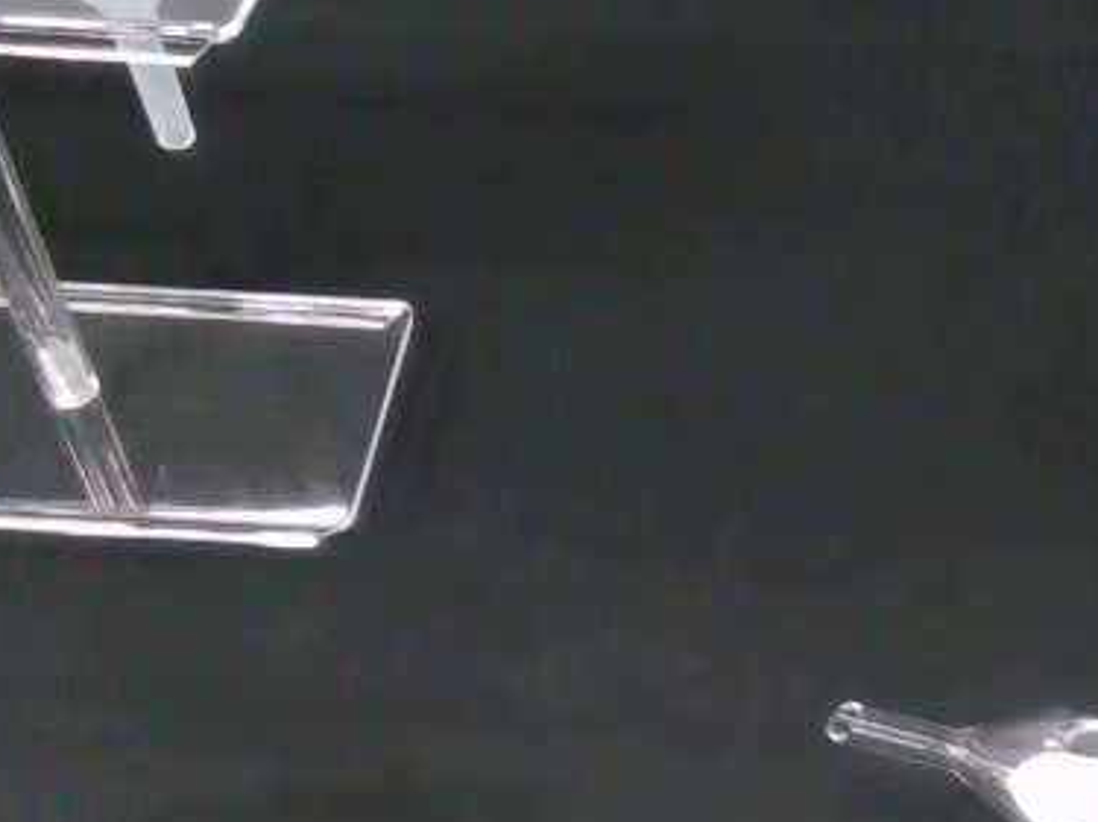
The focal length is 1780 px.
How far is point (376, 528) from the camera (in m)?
0.55
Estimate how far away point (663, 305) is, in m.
0.61
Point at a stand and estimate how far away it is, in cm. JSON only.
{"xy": [33, 402], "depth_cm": 57.3}
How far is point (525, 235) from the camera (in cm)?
63.6
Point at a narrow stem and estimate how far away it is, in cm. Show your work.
Pixel: (885, 732)
Opposite edges: (828, 718), (964, 755)
Size in pixels = sqrt((964 - 828)^2 + (755 - 718)^2) = 141 px
Physical size: about 3.9 cm
Depth = focal length * physical size / size in pixels = 1780 * 3.9 / 141 = 49.2 cm
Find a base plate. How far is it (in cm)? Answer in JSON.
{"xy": [250, 396], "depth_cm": 57.7}
